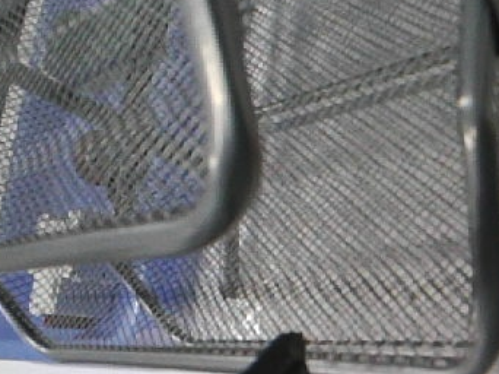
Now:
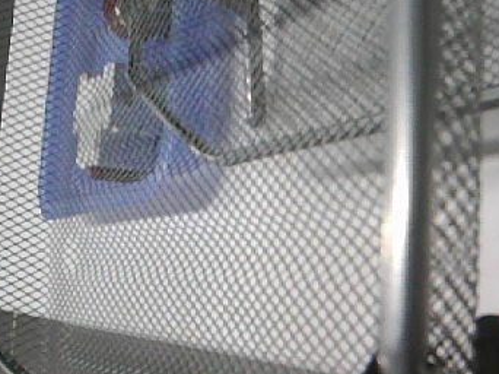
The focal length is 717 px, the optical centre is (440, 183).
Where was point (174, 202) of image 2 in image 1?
out of view
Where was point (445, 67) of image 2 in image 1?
moved
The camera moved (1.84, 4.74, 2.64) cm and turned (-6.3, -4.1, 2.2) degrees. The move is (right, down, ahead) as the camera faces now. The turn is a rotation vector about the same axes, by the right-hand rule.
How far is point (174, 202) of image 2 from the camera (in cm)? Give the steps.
Same point in image 1: out of view, so can't triangulate
Depth ~ 23.9 cm
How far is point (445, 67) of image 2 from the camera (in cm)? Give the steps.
Same point in image 1: it moved, so can't triangulate
Depth ~ 8.1 cm
